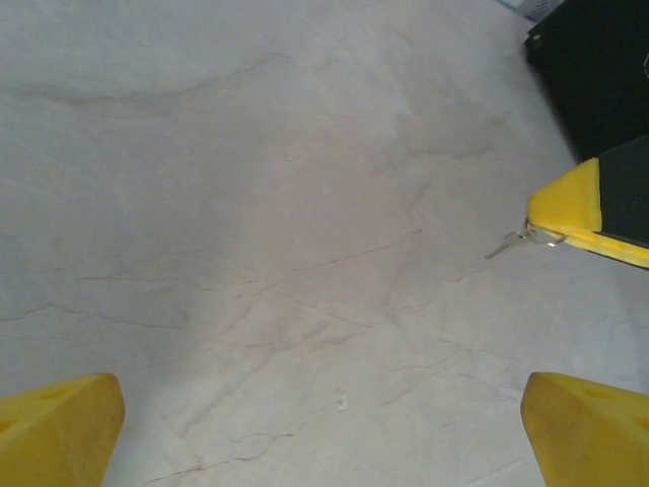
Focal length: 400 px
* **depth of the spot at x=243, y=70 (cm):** 30.0
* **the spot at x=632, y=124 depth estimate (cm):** 50.7
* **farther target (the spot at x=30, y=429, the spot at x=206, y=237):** spot at x=206, y=237
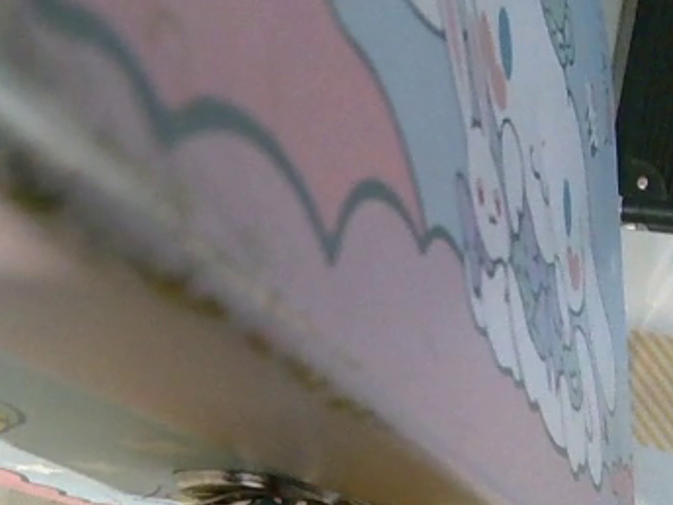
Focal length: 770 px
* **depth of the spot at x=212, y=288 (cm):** 4.1
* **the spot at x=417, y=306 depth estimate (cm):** 6.0
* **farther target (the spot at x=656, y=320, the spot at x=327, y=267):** spot at x=656, y=320
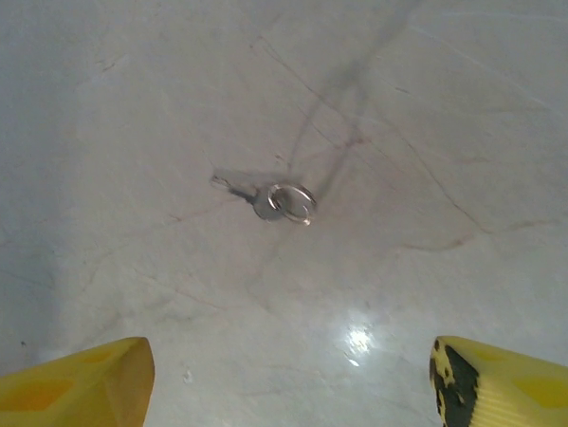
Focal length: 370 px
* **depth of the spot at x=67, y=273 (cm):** 22.5
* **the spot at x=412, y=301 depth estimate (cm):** 15.3
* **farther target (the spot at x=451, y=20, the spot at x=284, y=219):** spot at x=284, y=219
